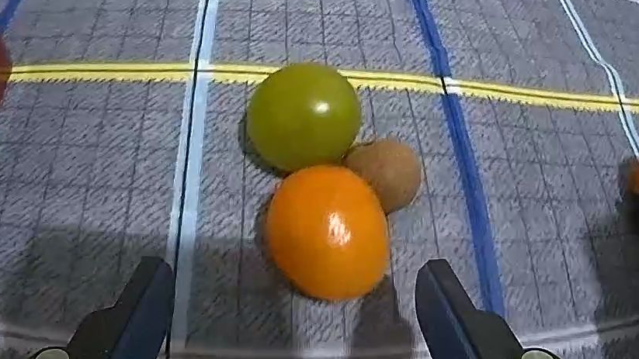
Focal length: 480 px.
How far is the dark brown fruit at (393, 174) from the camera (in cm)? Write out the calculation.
Physical span: about 2.4 cm
Endpoints: (366, 142), (413, 197)
Apparent span = sqrt((413 - 366)^2 + (197 - 142)^2) = 72 px
Depth = focal length * physical span / apparent span = 480 * 2.4 / 72 = 16.0 cm
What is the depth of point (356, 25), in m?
0.21
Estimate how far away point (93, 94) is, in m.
0.18
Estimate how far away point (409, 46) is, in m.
0.21
